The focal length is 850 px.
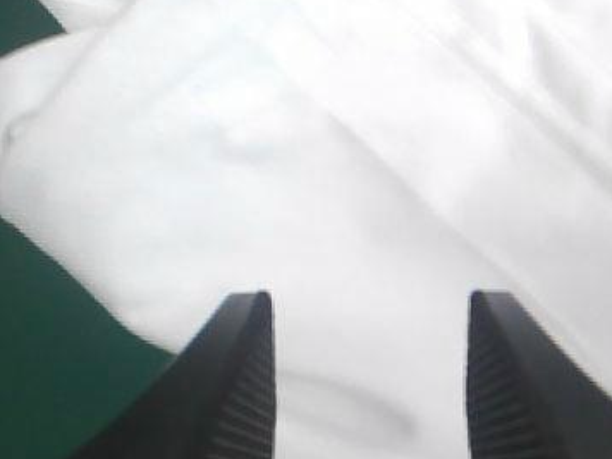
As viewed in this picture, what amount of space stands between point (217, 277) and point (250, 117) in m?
0.052

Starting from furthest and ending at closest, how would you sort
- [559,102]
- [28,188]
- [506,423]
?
[28,188] > [559,102] > [506,423]

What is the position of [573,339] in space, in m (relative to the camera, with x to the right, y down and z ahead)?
(0.072, 0.029, 0.230)

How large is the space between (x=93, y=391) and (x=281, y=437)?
0.237 feet

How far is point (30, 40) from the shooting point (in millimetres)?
316

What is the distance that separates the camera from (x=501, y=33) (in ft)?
0.778

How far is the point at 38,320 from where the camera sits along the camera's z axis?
308mm

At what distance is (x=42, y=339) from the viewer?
30.7 centimetres

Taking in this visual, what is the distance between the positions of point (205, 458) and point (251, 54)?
20.2 cm

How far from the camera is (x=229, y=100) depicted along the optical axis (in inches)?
10.74

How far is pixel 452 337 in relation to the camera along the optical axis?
24.4 centimetres

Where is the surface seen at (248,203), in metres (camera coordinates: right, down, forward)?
(-0.018, -0.008, 0.270)

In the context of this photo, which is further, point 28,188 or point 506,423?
point 28,188

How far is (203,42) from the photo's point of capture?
27.8cm

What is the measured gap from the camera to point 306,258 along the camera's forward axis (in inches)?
10.26

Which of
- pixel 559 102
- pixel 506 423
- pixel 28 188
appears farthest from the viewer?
pixel 28 188

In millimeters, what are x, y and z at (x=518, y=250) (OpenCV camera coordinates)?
(59, 6, 236)

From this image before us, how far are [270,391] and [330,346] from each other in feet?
0.457

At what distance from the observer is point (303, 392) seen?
0.261 metres

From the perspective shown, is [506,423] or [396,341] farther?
[396,341]

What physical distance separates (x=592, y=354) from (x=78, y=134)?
0.183m

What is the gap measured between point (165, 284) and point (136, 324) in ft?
0.053
